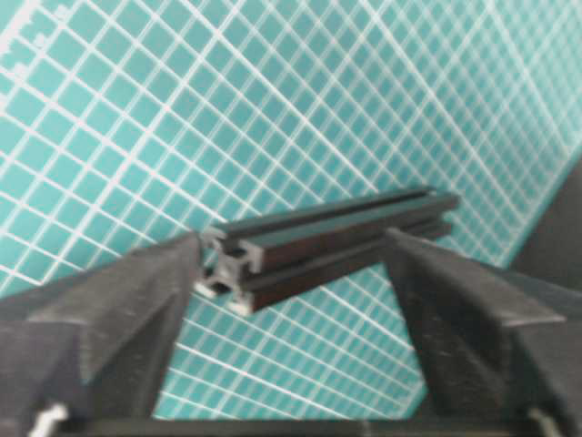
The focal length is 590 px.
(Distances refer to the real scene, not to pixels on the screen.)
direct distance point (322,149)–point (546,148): 6.2 inches
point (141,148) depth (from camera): 7.3 inches
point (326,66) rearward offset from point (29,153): 1.9 inches
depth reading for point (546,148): 12.6 inches
